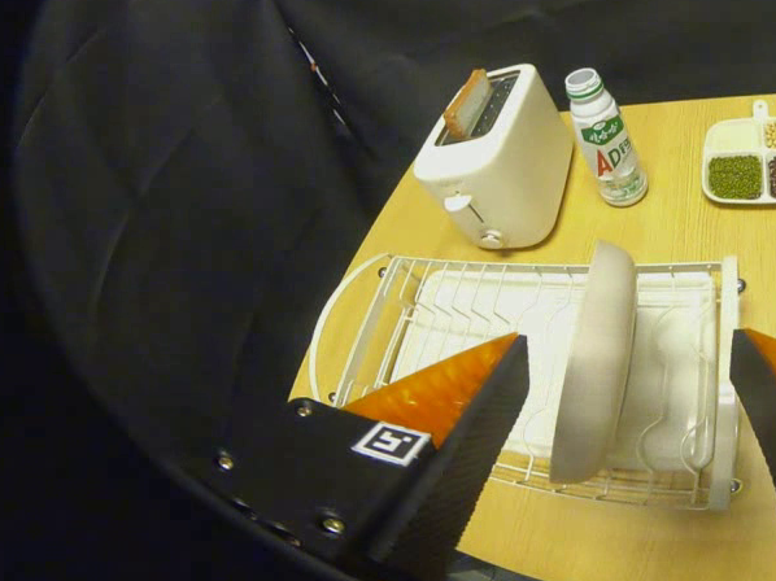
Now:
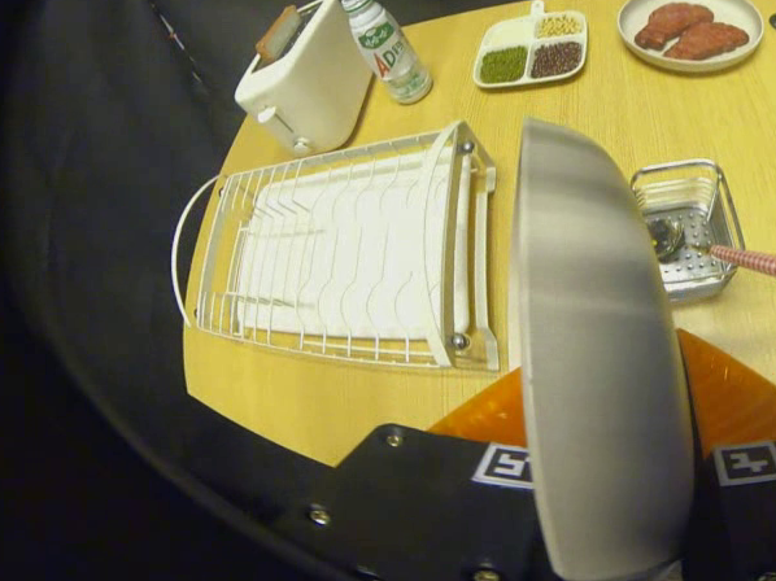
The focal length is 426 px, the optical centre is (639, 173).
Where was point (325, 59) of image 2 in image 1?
[529, 143]
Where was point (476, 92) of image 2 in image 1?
[706, 205]
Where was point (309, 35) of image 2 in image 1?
[513, 115]
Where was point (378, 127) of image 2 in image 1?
[582, 228]
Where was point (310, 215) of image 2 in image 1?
[493, 319]
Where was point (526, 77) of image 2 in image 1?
[765, 195]
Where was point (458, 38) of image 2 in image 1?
[669, 132]
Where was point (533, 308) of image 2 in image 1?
moved
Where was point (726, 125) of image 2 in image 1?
out of view
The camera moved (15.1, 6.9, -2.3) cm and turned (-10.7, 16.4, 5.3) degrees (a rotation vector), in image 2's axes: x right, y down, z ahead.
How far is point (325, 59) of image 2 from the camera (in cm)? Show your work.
Same point in image 1: (529, 143)
Lens distortion: too large to triangulate
Depth by eye ≈ 42.4 cm
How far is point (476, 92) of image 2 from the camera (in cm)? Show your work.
Same point in image 1: (706, 205)
Lens distortion: too large to triangulate
Depth by eye ≈ 52.8 cm
